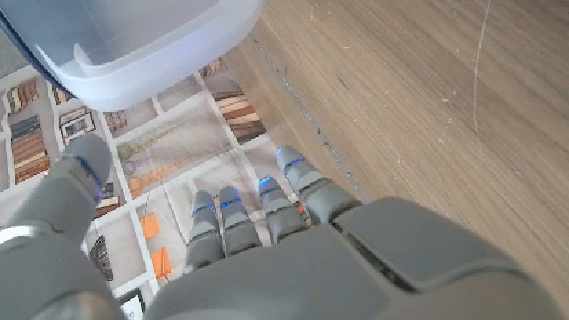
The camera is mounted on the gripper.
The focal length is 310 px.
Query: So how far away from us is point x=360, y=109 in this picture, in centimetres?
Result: 39.7 cm.
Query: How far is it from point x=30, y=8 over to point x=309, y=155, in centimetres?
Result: 50.3 cm.
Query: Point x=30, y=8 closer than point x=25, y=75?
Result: Yes.
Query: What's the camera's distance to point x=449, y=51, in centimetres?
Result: 25.7 cm.
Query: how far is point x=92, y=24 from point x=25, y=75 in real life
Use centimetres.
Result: 113.5 cm.
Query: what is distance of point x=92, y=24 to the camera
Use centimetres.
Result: 17.5 cm.
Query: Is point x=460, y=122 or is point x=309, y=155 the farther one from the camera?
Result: Point x=309, y=155.
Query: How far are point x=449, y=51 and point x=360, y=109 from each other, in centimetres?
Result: 14.5 cm.
